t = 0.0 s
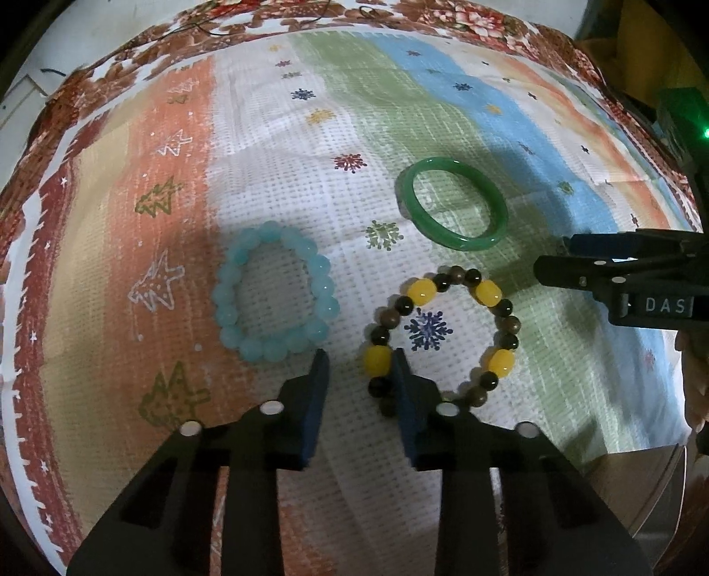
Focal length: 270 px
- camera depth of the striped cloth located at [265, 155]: 16cm.
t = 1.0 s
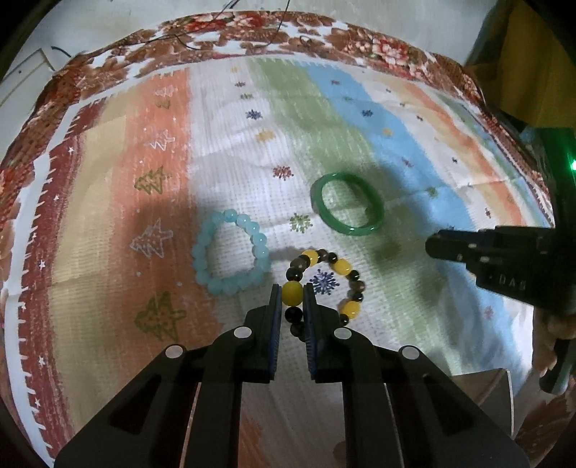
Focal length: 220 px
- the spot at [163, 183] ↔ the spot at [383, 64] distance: 78cm.
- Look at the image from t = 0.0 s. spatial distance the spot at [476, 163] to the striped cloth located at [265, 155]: 16cm.
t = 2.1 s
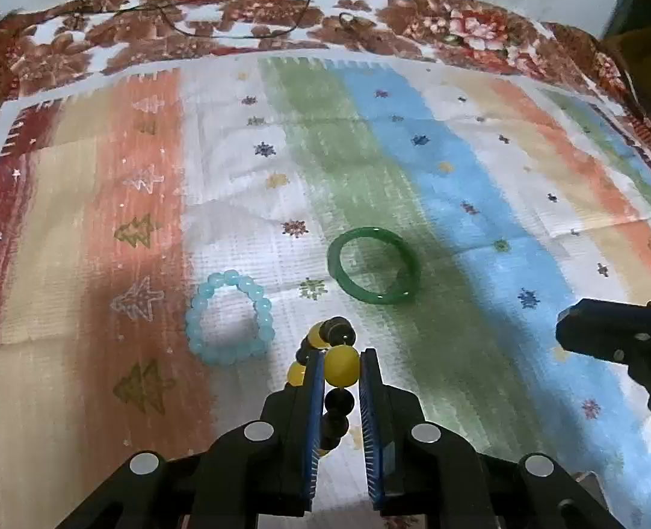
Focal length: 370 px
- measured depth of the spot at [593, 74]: 82cm.
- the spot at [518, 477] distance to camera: 6cm.
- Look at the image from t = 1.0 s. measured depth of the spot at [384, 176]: 25cm.
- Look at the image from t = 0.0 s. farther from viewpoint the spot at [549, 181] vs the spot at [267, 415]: The spot at [549, 181].
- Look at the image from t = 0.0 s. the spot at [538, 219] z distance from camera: 17cm.
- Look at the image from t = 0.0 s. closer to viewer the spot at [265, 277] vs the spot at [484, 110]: The spot at [265, 277].
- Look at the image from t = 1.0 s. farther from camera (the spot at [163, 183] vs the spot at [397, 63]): The spot at [397, 63].
